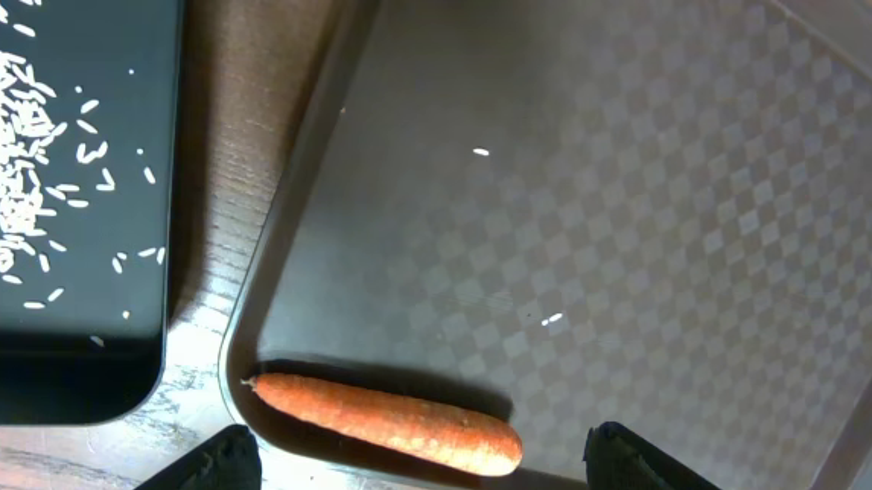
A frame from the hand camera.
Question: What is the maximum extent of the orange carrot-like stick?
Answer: 12.9 centimetres

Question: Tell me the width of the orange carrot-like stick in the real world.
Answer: 2.3 centimetres

